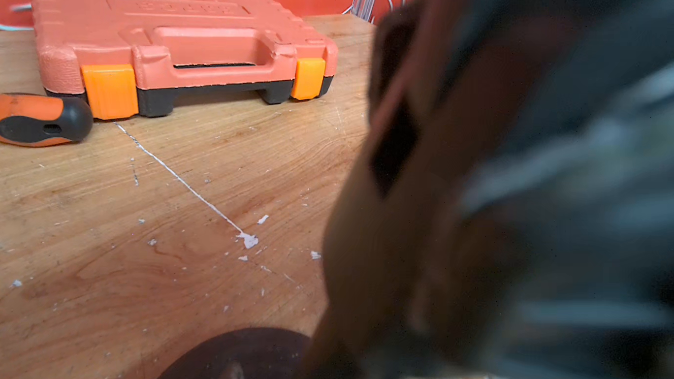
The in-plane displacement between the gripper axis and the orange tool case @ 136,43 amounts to 0.12 meters to the left and 0.07 meters up.
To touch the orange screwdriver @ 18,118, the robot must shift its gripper 0.18 meters to the left, 0.03 meters up and 0.15 meters forward.
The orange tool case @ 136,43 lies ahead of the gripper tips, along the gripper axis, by 0.22 meters.
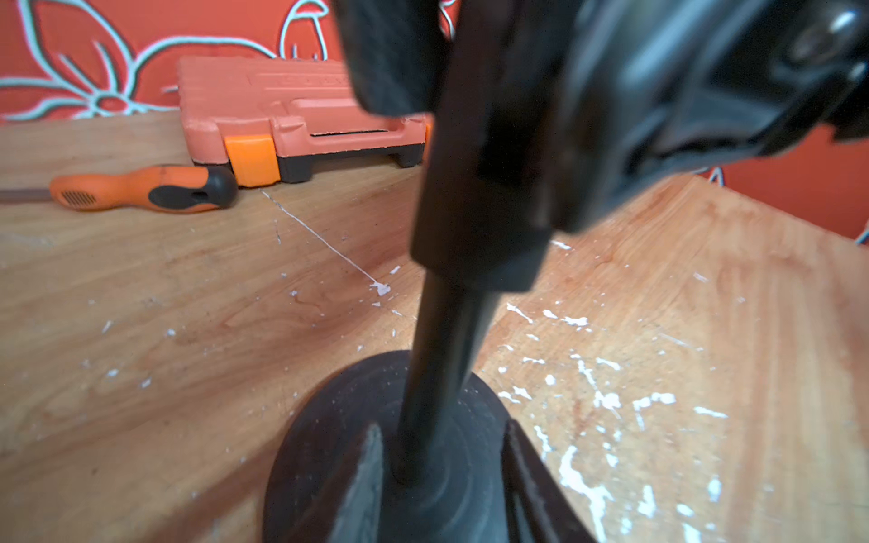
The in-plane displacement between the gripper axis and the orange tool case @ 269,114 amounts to 0.15 meters to the left and 0.08 meters up.
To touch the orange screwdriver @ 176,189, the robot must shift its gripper 0.19 meters to the left, 0.03 meters up and 0.16 meters forward.
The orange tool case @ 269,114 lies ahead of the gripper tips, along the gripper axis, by 0.22 meters.
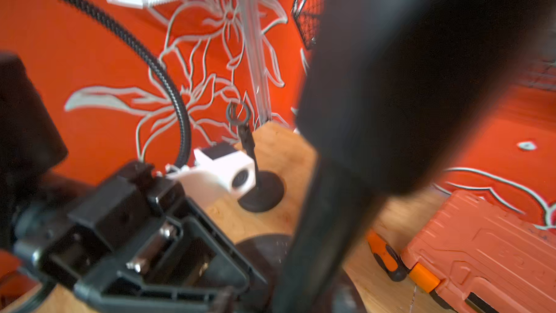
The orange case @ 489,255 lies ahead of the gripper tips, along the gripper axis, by 0.17 meters.
